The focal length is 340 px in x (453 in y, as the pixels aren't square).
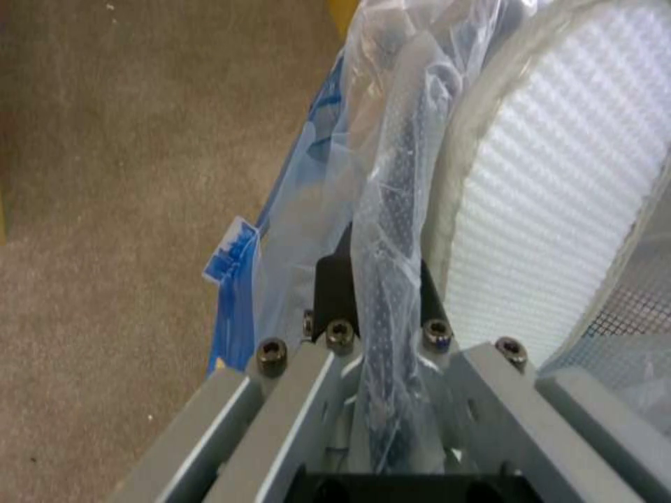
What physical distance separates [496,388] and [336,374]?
38mm

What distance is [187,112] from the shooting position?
23.66 inches

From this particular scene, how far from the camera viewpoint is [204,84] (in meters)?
0.632

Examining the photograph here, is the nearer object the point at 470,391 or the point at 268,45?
the point at 470,391

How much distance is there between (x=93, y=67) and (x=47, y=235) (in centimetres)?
24.0

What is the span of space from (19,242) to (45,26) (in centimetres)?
29.9

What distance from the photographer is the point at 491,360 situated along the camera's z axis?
0.085 m

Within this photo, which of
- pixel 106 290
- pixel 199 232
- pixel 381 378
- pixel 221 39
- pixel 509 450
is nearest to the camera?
pixel 509 450

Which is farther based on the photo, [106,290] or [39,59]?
[39,59]

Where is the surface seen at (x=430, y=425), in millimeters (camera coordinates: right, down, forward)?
(27, 37, 97)

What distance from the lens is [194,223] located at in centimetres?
54.1

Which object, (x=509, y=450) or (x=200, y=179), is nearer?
(x=509, y=450)

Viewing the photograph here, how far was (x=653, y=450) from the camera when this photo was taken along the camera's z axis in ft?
0.211

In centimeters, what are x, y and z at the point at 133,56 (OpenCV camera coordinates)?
(-35.6, -26.2, 60.0)

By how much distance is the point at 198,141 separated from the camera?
0.591 metres

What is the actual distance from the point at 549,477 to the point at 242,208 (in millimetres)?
557

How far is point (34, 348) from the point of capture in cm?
42.4

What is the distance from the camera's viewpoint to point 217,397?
0.079 metres

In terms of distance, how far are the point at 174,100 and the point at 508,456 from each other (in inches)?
26.03

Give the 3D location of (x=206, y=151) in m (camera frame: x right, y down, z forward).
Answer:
(-0.221, -0.132, 0.589)

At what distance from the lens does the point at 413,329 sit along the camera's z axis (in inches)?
3.96

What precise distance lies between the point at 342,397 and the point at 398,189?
0.165 ft

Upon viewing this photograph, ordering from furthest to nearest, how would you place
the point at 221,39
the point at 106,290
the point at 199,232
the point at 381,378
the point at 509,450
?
1. the point at 221,39
2. the point at 199,232
3. the point at 106,290
4. the point at 381,378
5. the point at 509,450
